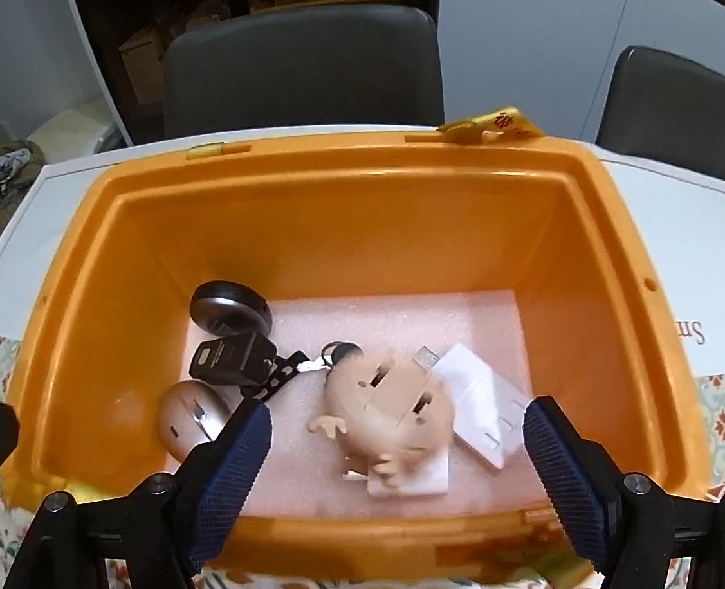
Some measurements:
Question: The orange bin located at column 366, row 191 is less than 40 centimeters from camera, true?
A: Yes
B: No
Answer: A

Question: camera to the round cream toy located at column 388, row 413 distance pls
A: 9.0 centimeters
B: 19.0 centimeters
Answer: B

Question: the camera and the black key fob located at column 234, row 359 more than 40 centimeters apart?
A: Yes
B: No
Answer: B

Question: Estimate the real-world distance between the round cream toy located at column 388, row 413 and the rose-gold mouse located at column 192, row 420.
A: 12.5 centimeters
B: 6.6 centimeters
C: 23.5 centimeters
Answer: A

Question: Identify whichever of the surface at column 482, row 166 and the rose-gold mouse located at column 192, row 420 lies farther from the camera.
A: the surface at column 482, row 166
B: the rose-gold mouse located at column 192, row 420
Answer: B

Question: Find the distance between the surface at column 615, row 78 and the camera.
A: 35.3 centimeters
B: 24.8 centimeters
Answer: A

